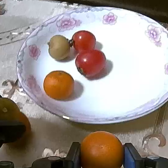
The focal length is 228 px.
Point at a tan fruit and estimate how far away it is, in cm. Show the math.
Location: (59, 46)
Edges: (59, 35), (59, 61)
Span in pixels = 61 − 35 = 26 px
Physical span ≈ 3.1 cm
Depth = focal length × physical span ÷ span in pixels = 228 × 3.1 ÷ 26 = 27.2 cm
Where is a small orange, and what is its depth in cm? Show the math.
Location: (58, 85)
Edges: (43, 83), (73, 87)
Span in pixels = √((73 − 43)² + (87 − 83)²) = 30 px
Physical span ≈ 3.1 cm
Depth = focal length × physical span ÷ span in pixels = 228 × 3.1 ÷ 30 = 23.6 cm
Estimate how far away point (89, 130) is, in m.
0.22
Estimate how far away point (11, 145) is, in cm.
20.7
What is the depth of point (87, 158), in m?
0.12
